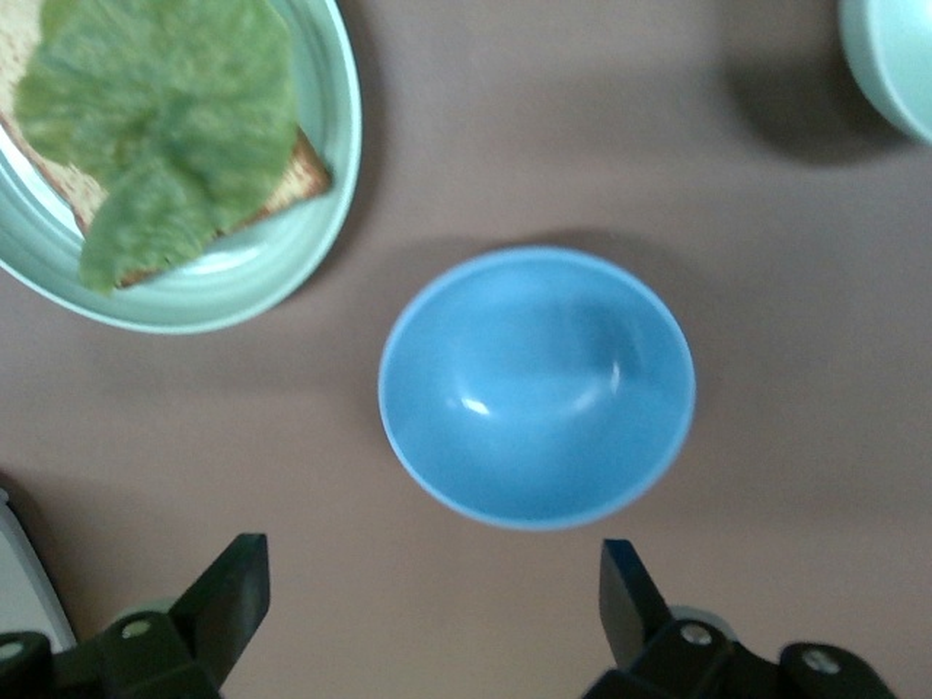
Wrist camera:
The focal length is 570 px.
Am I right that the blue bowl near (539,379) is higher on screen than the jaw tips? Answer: Yes
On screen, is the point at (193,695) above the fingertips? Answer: No
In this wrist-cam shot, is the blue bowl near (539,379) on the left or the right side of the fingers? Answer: Right
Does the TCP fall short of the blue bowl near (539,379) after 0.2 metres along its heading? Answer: No
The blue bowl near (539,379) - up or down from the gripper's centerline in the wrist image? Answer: Up
